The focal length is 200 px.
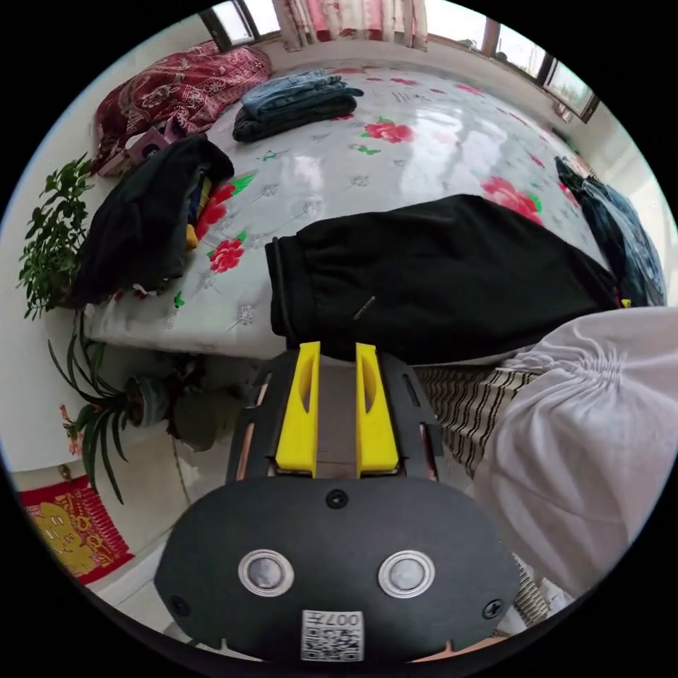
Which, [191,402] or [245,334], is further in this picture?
[191,402]

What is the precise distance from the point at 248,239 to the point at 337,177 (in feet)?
0.947

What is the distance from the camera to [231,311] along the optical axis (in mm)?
388

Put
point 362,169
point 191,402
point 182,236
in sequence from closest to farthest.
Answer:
point 182,236 → point 362,169 → point 191,402

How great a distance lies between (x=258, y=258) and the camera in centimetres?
40.0

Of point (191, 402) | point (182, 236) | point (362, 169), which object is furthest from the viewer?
point (191, 402)

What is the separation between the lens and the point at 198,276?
0.407m

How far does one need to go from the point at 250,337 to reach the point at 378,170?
0.548 meters

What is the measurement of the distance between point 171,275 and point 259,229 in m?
0.240

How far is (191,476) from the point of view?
1.311 metres

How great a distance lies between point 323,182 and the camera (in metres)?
0.416

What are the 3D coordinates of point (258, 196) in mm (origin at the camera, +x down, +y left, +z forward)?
(-409, 234, 424)

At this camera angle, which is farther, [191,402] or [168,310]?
[191,402]

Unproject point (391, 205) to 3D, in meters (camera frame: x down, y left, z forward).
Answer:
(-0.343, -0.117, 0.404)

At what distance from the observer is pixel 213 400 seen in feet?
3.554

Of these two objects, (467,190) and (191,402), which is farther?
(191,402)

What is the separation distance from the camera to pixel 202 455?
1.329 m

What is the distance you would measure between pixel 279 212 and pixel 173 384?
4.790ft

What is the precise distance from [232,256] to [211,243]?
0.104 m

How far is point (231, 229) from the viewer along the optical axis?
418 mm

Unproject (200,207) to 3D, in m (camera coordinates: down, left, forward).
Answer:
(-0.400, 0.418, 0.400)

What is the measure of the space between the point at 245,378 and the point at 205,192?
1.270 metres

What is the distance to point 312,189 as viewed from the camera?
0.416 meters
